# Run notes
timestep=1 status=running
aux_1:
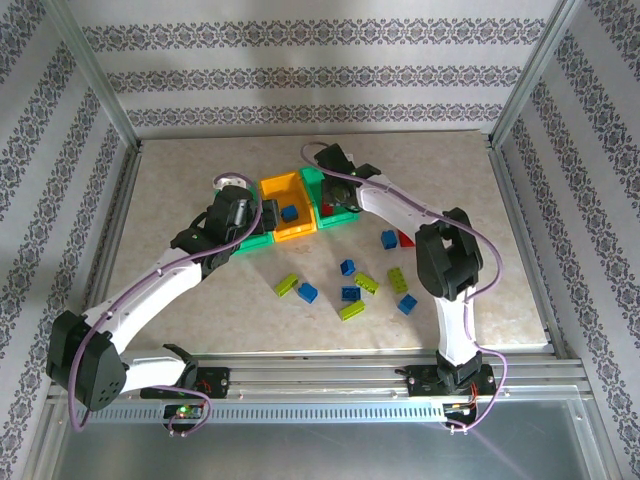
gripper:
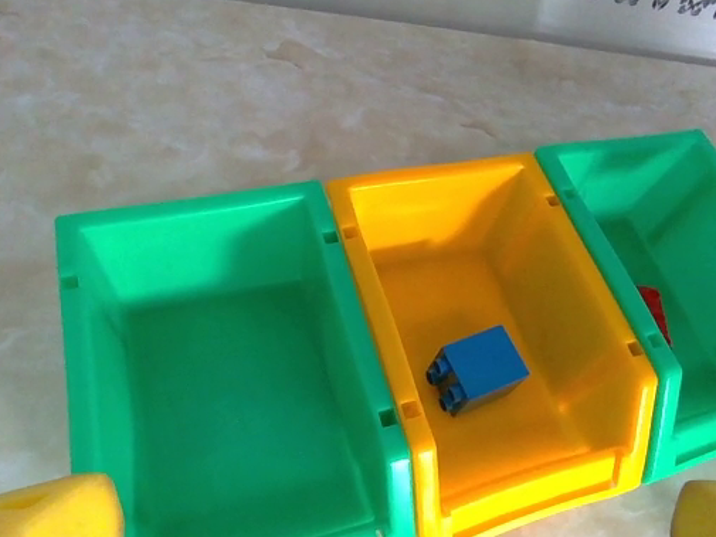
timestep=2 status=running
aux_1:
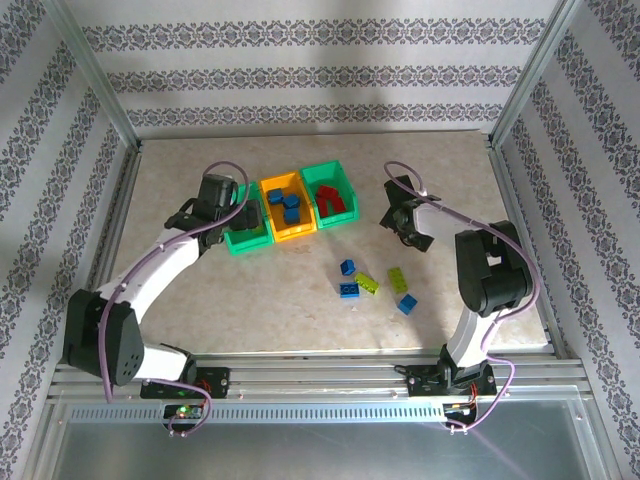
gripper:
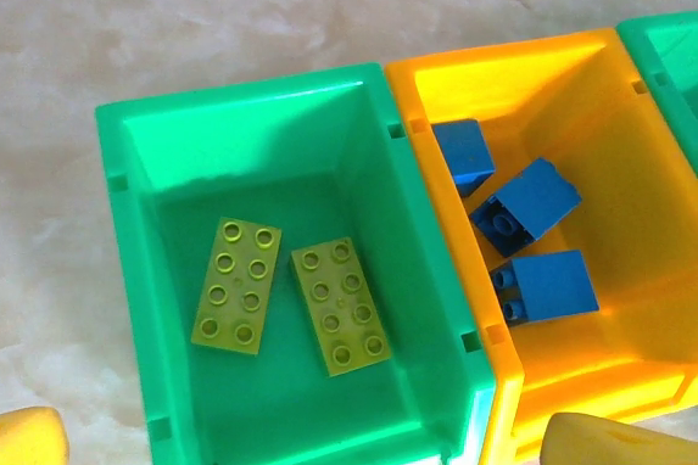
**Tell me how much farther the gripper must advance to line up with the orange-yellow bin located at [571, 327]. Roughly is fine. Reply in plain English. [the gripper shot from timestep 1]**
The approach depth from the fingertips to the orange-yellow bin located at [571, 327] is about 19 centimetres.

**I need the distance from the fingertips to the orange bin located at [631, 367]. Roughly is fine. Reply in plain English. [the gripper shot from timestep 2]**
The separation between the fingertips and the orange bin located at [631, 367] measures 22 centimetres.

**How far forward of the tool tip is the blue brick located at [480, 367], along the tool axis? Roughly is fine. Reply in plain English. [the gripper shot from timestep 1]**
The blue brick located at [480, 367] lies ahead of the gripper tips, along the gripper axis, by 18 centimetres.

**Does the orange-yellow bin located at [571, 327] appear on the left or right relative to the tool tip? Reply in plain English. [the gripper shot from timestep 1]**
To center on the orange-yellow bin located at [571, 327], the arm must translate right.

